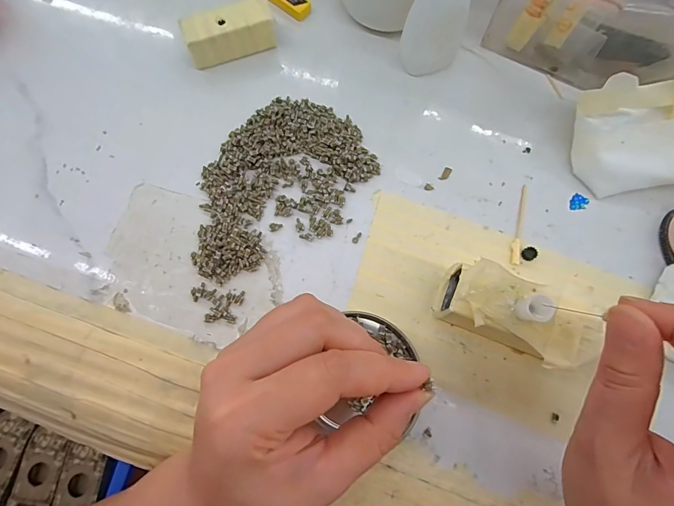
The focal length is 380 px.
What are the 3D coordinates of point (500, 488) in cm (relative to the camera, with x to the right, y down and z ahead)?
(9.2, 13.2, 21.2)

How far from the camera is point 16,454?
1.494ft

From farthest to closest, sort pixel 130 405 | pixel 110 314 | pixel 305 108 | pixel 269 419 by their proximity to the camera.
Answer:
pixel 305 108, pixel 110 314, pixel 130 405, pixel 269 419

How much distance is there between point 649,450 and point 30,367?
12.11 inches

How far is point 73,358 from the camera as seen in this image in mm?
222

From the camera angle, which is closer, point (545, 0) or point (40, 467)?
point (545, 0)

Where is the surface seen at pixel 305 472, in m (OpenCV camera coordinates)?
(-0.012, 0.087, 0.148)

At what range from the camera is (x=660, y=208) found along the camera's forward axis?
262 millimetres

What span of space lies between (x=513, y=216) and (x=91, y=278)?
11.19 inches

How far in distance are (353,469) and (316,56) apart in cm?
28.2

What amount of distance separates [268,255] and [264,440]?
0.441 ft

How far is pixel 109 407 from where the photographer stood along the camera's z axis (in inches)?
8.46

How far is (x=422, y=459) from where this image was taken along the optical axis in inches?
8.52

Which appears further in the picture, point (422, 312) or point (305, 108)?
point (305, 108)

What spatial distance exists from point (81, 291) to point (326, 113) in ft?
0.668

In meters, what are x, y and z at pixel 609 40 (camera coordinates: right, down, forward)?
(0.185, -0.144, 0.256)

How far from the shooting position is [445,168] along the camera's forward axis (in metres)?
0.267

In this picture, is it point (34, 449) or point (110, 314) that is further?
point (34, 449)

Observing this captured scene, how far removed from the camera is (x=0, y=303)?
234 mm

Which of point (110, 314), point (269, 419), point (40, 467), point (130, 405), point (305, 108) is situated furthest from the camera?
point (40, 467)

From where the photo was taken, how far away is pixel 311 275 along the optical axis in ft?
0.806

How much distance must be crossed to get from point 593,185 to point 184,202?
0.928 feet

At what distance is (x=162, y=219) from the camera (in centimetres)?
25.5
